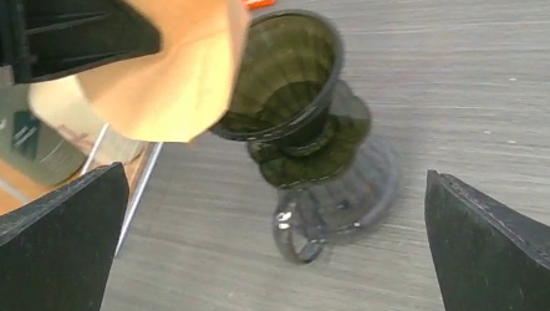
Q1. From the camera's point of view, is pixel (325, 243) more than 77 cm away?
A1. No

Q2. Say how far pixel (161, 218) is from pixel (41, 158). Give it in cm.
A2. 15.4 cm

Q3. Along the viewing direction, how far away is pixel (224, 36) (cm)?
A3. 26.2 cm

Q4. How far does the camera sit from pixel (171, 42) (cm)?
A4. 28.8 cm

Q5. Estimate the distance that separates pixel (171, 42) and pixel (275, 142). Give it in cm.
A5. 10.2 cm

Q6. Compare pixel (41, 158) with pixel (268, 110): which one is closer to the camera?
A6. Pixel (268, 110)

